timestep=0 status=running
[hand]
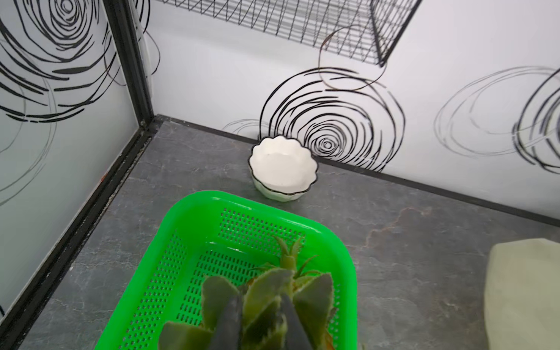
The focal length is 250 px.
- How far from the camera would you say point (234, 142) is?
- 56.5 cm.
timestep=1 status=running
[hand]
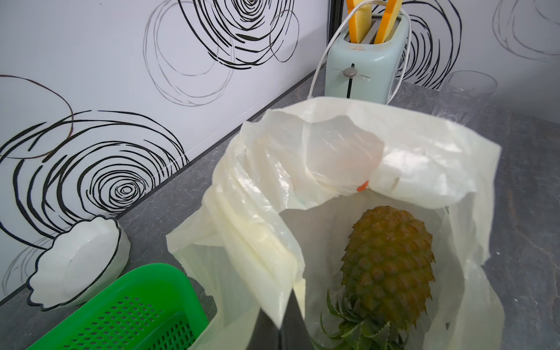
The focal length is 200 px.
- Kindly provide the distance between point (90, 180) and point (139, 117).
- 15.1 cm.
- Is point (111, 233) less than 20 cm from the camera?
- Nope.
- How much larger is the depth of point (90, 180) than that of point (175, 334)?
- 11.2 cm.
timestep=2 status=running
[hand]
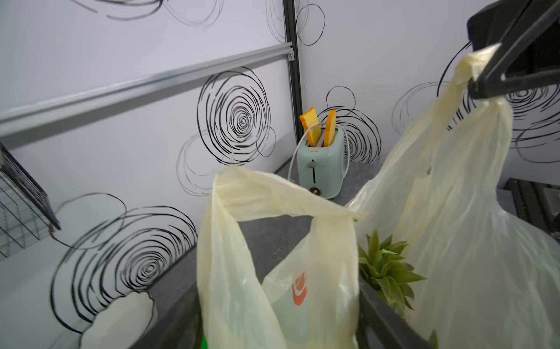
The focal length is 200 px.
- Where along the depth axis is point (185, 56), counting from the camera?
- 49.5 cm.
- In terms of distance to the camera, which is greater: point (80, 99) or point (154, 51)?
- Point (154, 51).
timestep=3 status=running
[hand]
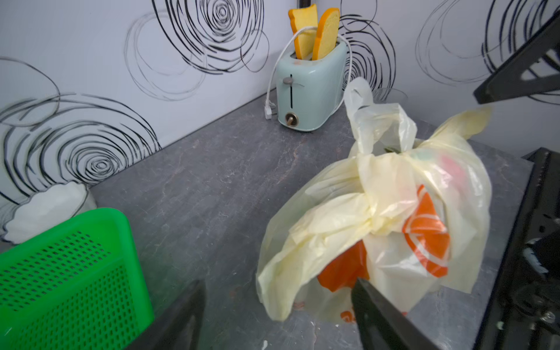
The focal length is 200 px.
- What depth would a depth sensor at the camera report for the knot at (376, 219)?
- 11.2 cm.
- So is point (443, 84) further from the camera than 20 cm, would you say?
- Yep.
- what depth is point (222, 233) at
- 38.0 cm.
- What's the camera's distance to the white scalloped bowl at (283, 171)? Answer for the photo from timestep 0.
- 53.6 cm.
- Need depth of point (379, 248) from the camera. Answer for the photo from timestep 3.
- 11.7 cm.
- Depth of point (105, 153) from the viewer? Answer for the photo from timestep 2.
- 41.8 cm.
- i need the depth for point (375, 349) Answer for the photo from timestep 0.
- 40.0 cm.
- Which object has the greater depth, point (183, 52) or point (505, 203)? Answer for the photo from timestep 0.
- Point (505, 203).
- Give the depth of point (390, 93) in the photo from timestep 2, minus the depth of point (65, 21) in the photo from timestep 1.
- 38.9 cm.
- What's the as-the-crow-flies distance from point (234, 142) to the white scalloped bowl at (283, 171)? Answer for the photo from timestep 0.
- 12.8 cm.
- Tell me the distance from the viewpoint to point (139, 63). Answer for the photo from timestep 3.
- 47.7 cm.
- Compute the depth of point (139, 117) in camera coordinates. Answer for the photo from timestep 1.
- 40.1 cm.
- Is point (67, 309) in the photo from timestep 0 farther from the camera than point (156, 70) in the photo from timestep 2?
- Nope.
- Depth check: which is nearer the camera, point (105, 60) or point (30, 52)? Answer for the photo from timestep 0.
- Point (30, 52).
